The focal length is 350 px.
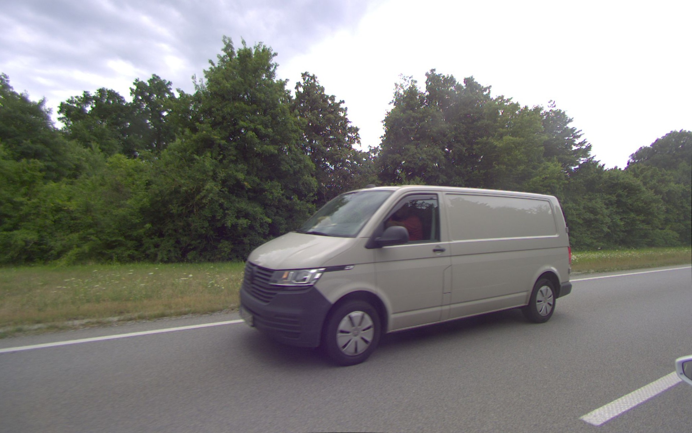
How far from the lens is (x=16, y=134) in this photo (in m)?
32.1

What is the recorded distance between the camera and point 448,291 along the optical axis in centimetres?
444

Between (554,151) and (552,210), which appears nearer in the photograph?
(552,210)

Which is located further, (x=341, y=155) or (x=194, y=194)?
(x=341, y=155)

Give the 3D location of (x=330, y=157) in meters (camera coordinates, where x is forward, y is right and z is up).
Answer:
(21.25, -1.08, 3.53)

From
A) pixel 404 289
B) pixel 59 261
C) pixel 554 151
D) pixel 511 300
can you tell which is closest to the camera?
pixel 404 289

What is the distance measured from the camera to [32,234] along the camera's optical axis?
44.2 feet

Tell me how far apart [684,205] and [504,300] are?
46.7m

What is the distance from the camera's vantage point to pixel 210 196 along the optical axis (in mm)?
16503

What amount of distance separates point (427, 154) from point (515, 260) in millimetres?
20424

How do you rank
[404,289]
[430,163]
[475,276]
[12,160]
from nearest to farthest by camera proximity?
[404,289], [475,276], [12,160], [430,163]

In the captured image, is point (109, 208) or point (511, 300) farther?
point (109, 208)

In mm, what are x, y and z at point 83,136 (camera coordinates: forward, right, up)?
(49611, -37141, 11073)

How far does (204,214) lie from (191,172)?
6.99ft

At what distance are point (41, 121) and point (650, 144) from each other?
74.8 metres

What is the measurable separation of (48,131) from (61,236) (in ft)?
89.3

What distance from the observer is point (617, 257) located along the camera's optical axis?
1503 cm

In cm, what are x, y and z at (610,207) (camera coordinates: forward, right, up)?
(3267, 2411, 100)

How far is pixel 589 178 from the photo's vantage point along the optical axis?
34.0m

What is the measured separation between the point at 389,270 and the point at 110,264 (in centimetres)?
1359

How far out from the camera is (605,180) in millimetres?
33424

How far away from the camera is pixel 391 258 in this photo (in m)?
4.16

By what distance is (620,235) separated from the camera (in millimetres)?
32256
